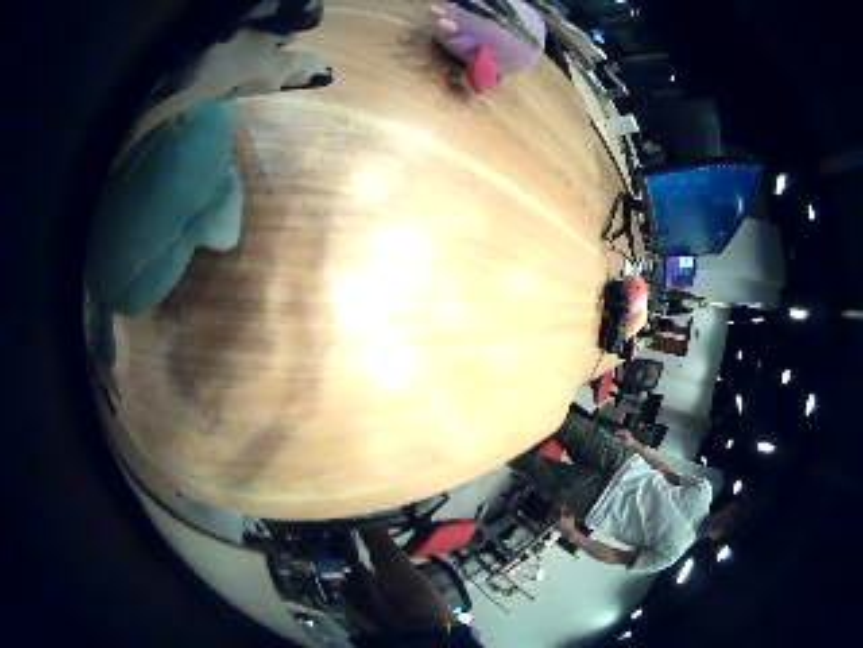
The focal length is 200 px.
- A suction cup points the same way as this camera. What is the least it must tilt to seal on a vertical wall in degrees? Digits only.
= 60
